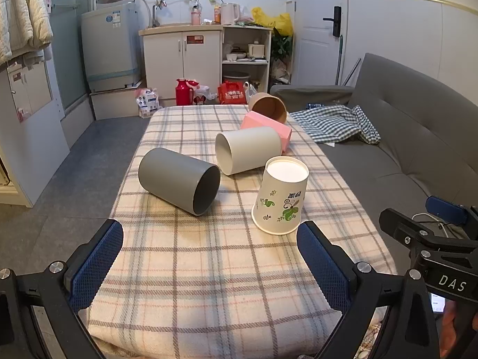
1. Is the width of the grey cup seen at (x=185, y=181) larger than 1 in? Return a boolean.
true
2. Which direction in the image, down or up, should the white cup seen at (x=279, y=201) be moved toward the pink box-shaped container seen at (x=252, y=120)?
up
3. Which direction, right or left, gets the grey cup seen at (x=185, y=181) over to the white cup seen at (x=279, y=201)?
right
